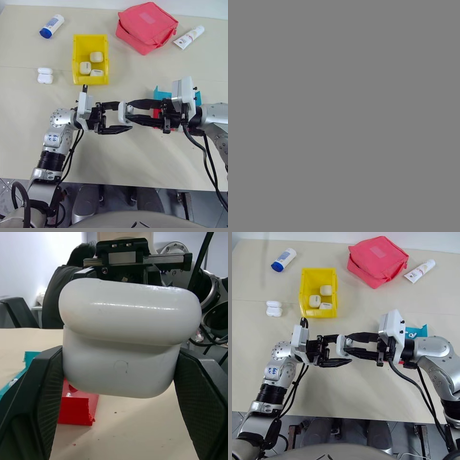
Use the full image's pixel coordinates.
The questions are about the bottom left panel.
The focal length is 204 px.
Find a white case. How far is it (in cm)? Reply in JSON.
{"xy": [125, 344], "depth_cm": 8.3}
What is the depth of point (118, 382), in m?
0.087
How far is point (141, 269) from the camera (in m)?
0.165
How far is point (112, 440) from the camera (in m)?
0.218
